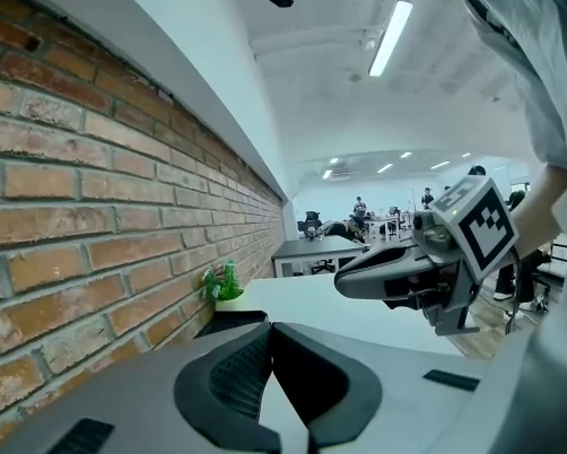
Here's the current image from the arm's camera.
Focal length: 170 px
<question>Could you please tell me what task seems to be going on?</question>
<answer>Operating hand-held grippers over a table</answer>
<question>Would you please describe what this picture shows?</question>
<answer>A wide-angle view shows dark gripper jaws in front of a white table with a small green potted plant by a brick wall, another gripper with a black-and-white marker on the right, and people and desks in the background.</answer>
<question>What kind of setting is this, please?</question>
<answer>A large indoor workspace or lab</answer>
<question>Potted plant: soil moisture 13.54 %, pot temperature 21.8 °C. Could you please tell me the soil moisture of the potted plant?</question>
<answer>The soil moisture of the potted plant is 13.54 %.</answer>
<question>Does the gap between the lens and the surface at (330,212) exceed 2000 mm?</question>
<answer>Yes.</answer>
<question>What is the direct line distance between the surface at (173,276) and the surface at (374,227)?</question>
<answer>6039 mm.</answer>
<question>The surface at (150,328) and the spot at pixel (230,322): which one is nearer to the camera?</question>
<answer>The surface at (150,328).</answer>
